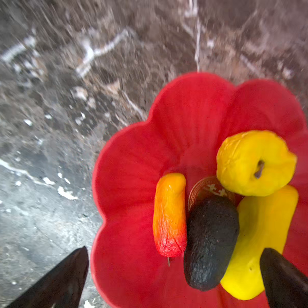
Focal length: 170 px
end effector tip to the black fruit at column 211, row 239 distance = 82 mm
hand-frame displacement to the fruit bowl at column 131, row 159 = Left by 37 mm; up by 13 mm; forward by 83 mm
